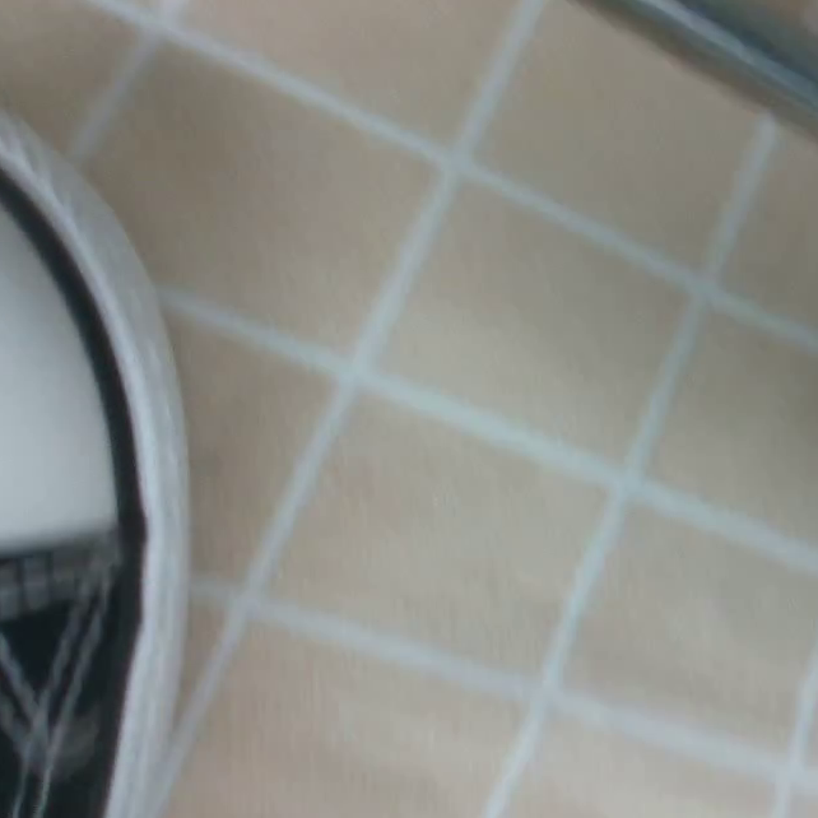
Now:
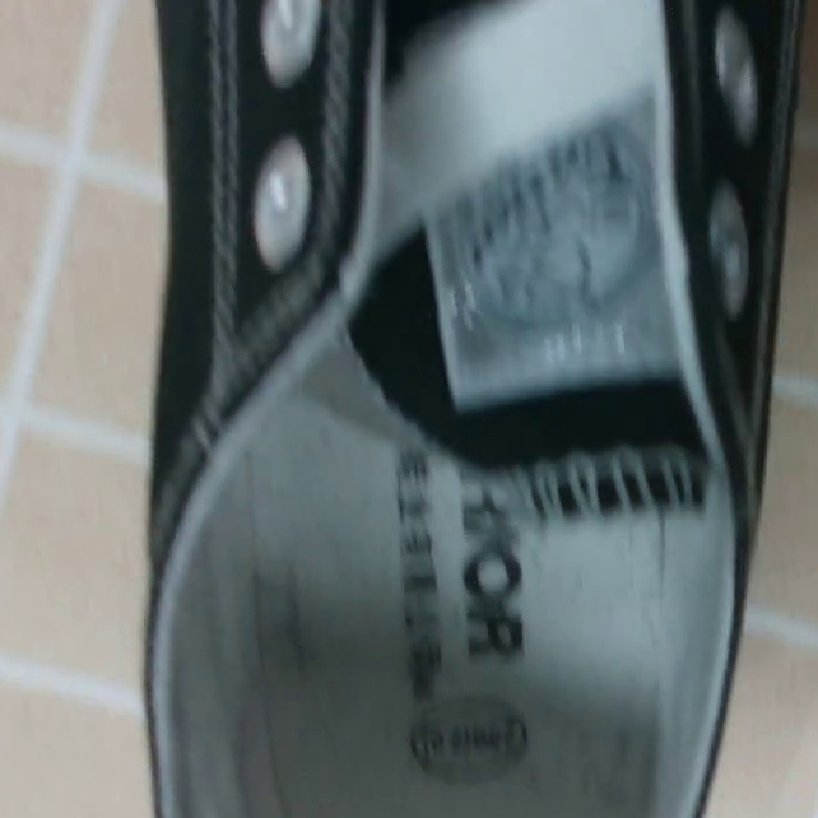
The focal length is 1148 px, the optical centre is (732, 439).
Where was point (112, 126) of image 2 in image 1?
out of view
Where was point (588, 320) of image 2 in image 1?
out of view
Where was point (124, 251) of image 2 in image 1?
out of view
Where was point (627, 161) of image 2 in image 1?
out of view
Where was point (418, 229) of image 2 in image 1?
out of view
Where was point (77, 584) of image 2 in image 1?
out of view
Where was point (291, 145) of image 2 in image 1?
out of view
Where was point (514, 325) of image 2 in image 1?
out of view
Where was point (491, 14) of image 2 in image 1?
out of view
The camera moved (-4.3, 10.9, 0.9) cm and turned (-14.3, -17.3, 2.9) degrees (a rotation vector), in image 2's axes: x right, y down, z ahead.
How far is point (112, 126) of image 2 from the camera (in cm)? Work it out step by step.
In image 1: out of view, so can't triangulate
Depth by eye ~ 17.9 cm
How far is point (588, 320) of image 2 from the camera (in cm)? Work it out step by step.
In image 1: out of view, so can't triangulate
Depth by eye ~ 10.6 cm
